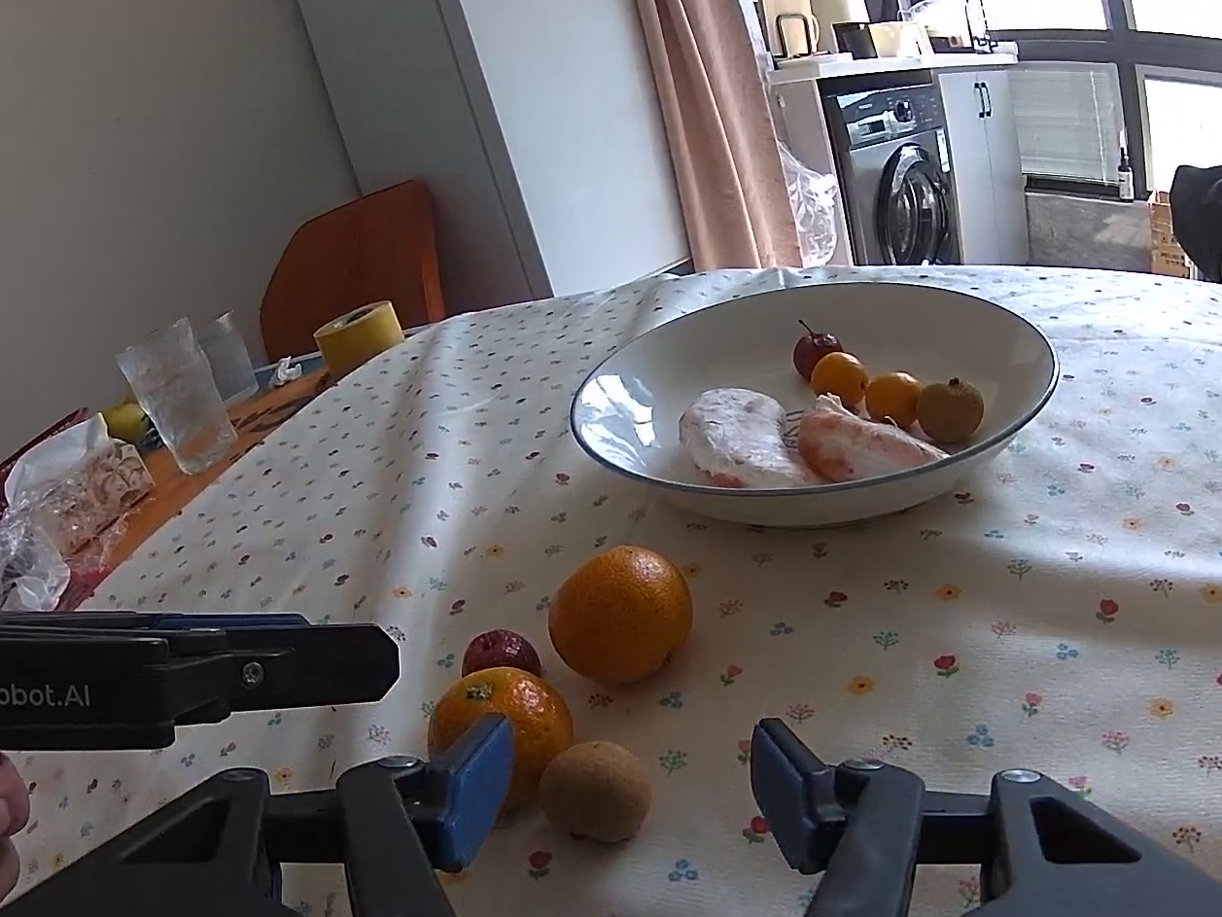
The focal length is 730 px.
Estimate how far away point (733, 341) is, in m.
0.356
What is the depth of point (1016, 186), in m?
2.069
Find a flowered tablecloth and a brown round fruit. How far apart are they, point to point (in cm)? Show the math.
Flowered tablecloth: at (1097, 595), depth ≈ 18.5 cm
Brown round fruit: at (596, 790), depth ≈ 16.7 cm
Difference in the image plane ≈ 15.5 cm
Depth difference = 18.5 - 16.7 = 1.8 cm
Distance = √(difference in the image plane² + depth difference²) = √(15.5² + 1.8²) = 15.6 cm
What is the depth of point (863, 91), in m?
1.406
